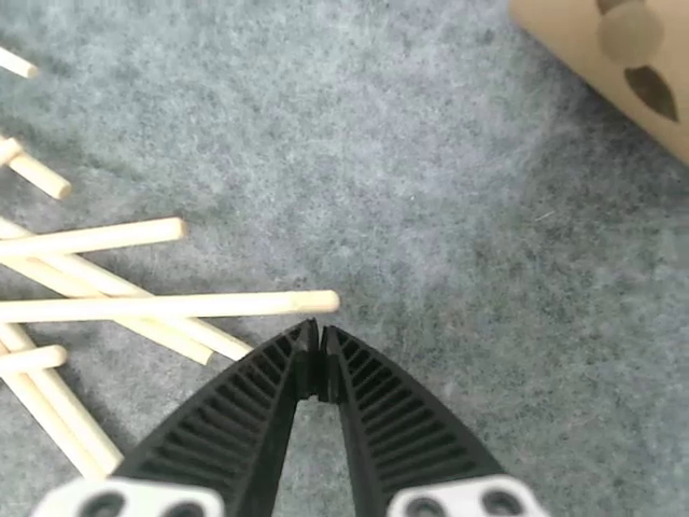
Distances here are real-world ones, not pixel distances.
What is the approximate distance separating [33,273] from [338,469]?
100mm

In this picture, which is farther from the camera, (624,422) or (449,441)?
(624,422)

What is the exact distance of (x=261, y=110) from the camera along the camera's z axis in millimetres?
143

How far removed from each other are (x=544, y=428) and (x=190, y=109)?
5.31 inches

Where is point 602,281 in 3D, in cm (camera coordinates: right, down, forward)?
(6.8, 0.6, 13.5)

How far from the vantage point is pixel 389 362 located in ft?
0.36

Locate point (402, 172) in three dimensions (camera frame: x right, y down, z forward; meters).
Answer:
(0.014, -0.025, 0.140)

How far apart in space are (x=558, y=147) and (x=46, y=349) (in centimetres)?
15.1

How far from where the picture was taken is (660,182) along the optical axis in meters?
0.14

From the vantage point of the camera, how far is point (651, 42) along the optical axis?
0.09 m

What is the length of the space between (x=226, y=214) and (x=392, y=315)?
0.182ft

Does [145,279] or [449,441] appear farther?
[145,279]

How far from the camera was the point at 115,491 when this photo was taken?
7.2 cm

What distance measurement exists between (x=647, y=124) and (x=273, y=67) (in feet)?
0.33

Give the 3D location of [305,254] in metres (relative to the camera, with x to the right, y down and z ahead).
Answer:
(-0.014, -0.001, 0.138)

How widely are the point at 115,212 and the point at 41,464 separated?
73 millimetres

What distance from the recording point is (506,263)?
0.446 ft

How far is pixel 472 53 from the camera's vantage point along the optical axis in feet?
0.47

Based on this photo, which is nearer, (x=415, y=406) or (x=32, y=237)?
(x=415, y=406)

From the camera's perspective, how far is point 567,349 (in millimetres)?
134

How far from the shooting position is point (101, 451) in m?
0.13
